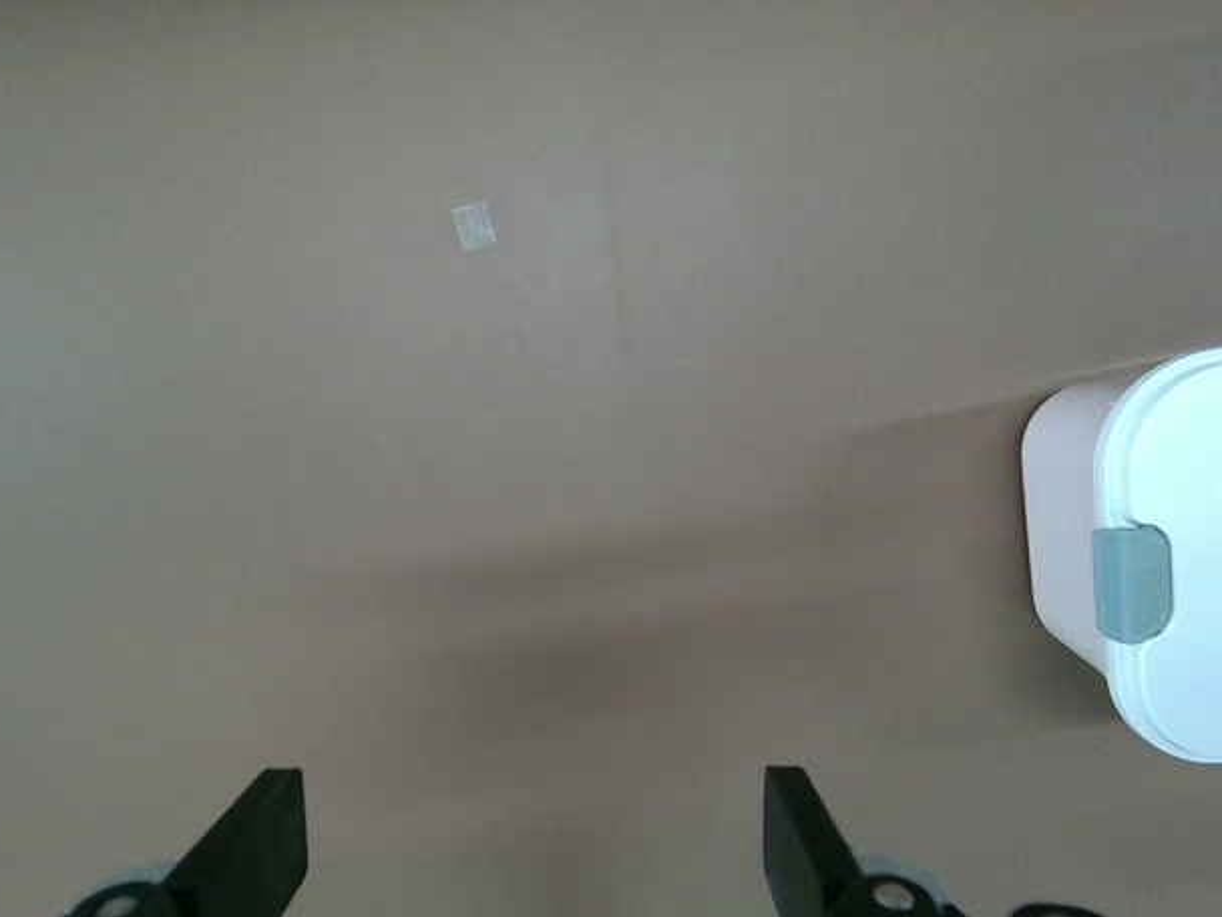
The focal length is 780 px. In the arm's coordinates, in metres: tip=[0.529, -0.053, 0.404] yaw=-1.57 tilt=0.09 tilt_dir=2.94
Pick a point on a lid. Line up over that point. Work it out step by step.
Lid: pixel (1156, 541)
Going straight down, the gripper lands at: (581, 475)
Error right in the image ≈ 0.317 m
Error up in the image ≈ -0.019 m
Image right, in the arm's axes = (cos(yaw), sin(yaw)) = (cos(-1.57), sin(-1.57)) = (0.001, -1.000)
Image up, in the arm's axes = (-sin(yaw), cos(yaw)) = (1.000, 0.001)
Move = error right × image right + error up × image up = 0.317 × (0.001, -1.000) + (-0.019) × (1.000, 0.001) = (-0.019, -0.317) m
Target = tip + move = (0.529, -0.053) + (-0.019, -0.317) = (0.510, -0.370) m
Distance to move = √((-0.019)² + (-0.317)²) = 0.318 m
Lined up to begin with (within 0.02 m)? 0.318 ≥ 0.02, so no
